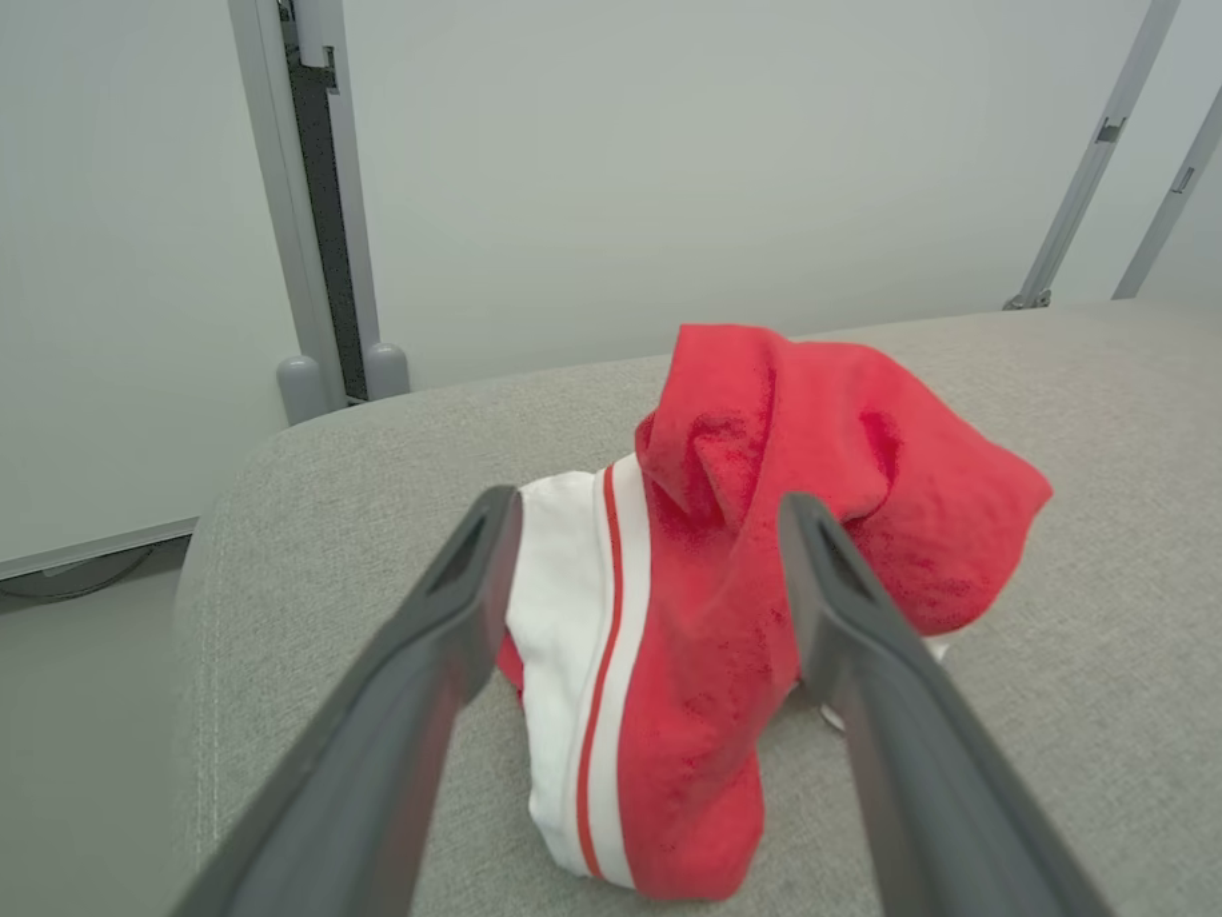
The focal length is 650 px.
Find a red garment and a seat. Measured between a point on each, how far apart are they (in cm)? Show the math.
Red garment: at (742, 587), depth ≈ 15.5 cm
Seat: at (1207, 602), depth ≈ 29.0 cm
Gap in the image plane ≈ 23.8 cm
Depth gap = 29.0 − 15.5 = 13.5 cm
Distance = √(gap in the image plane² + depth gap²) = √(23.8² + 13.5²) = 27.4 cm
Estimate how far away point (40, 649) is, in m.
0.61
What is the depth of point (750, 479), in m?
0.18
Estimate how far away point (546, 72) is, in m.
0.57
